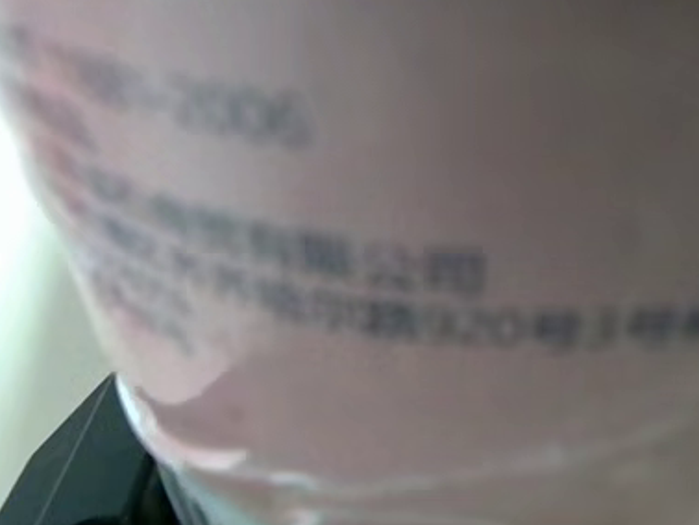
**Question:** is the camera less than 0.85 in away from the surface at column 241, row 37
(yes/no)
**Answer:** No

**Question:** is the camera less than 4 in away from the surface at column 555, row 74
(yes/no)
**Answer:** Yes

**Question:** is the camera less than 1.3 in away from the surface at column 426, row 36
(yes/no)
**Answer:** No

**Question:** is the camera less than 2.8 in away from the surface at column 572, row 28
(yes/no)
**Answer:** Yes

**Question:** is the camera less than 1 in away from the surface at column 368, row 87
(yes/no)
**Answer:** No

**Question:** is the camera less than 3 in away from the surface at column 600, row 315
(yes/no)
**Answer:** Yes

